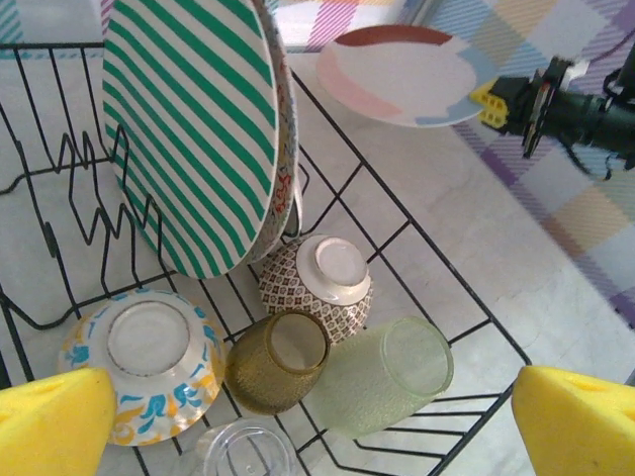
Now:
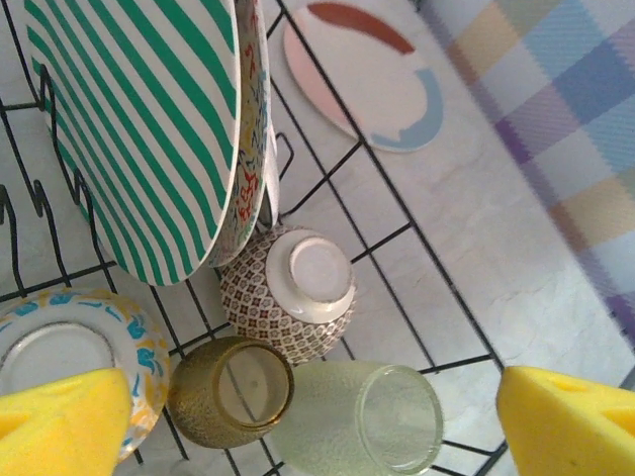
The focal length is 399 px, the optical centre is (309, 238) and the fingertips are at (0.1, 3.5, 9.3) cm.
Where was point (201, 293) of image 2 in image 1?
[244, 296]
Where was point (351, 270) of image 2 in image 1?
[365, 260]
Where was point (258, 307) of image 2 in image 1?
[293, 296]
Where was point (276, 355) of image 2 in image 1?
[313, 320]
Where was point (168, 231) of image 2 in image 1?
[222, 230]
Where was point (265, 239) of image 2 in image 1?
[293, 243]
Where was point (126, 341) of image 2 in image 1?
[195, 317]
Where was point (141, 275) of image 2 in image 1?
[199, 273]
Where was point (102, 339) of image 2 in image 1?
[178, 313]
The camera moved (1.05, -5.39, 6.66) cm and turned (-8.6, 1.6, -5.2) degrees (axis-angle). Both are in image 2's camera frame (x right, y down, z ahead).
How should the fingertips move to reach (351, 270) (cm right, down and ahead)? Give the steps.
In image 1: (365, 260)
Lens distortion: small
Without the rotation = (365, 260) rotated by (8.6, -1.6, 5.2) degrees = (354, 205)
Disparity in y = 205 − 270 = -65 px
Pixels from centre = 205 − 238 = -33 px
Depth = (focal length × move down − pixels from centre × move ahead) / disparity = (399 × (-5.39) − (-33) × 6.66) / (-65) = (-2150.61 − (-219.78)) / (-65) = -1930.83 / (-65) = 29.7 cm
Right of the camera = (x − centre x) × depth / focal length = (351 − 309) × 29.7 / 399 = 3.1 cm
Down from the camera = (y − centre y) × depth / focal length = (270 − 238) × 29.7 / 399 = 2.4 cm
Offset = (right, down, depth) − fingertips = (3.1, 2.4, 29.7) − (0.1, 3.5, 9.3) = (3.0, -1.1, 20.4) cm
Would closing now pinch that exact spot? no
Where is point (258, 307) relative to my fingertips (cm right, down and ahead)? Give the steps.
In image 1: (293, 296)
Lens distortion: small
Without the rotation = (293, 296) rotated by (8.6, -1.6, 5.2) degrees = (280, 234)
Disparity in y = 234 − 307 = -73 px
Pixels from centre = 234 − 238 = -4 px
Depth = (focal length × move down − pixels from centre × move ahead) / disparity = (399 × (-5.39) − (-4) × 6.66) / (-73) = (-2150.61 − (-26.64)) / (-73) = -2123.97 / (-73) = 29.1 cm
Right of the camera = (x − centre x) × depth / focal length = (258 − 309) × 29.1 / 399 = -3.7 cm
Down from the camera = (y − centre y) × depth / focal length = (307 − 238) × 29.1 / 399 = 5.0 cm
Offset = (right, down, depth) − fingertips = (-3.7, 5.0, 29.1) − (0.1, 3.5, 9.3) = (-3.8, 1.5, 19.8) cm
Would closing now pinch that exact spot? no
